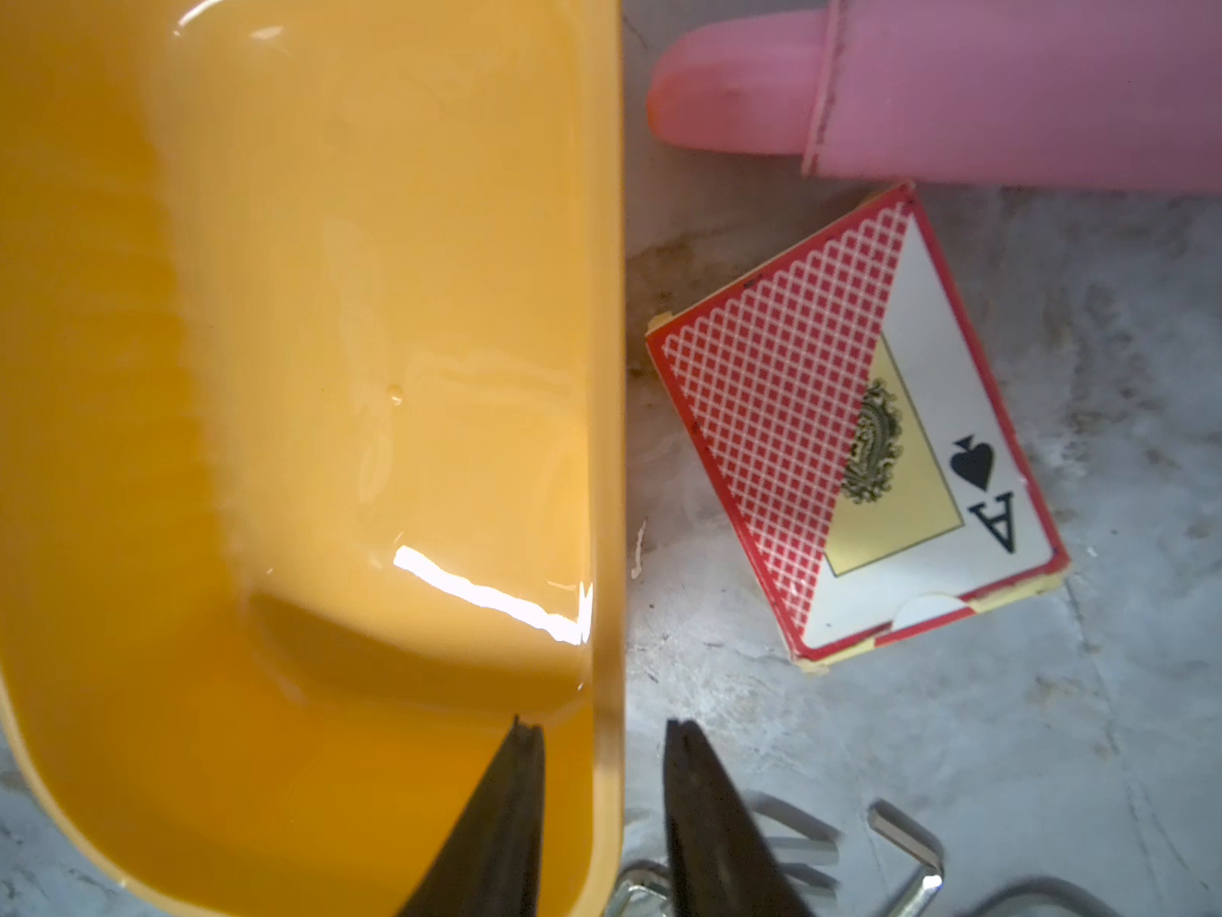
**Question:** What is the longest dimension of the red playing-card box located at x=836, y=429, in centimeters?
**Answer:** 9.3 cm

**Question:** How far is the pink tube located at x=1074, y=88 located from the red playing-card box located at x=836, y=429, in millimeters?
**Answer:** 72 mm

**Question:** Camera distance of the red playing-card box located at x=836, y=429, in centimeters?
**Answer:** 12.3 cm

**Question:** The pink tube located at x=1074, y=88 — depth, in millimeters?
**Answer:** 95 mm

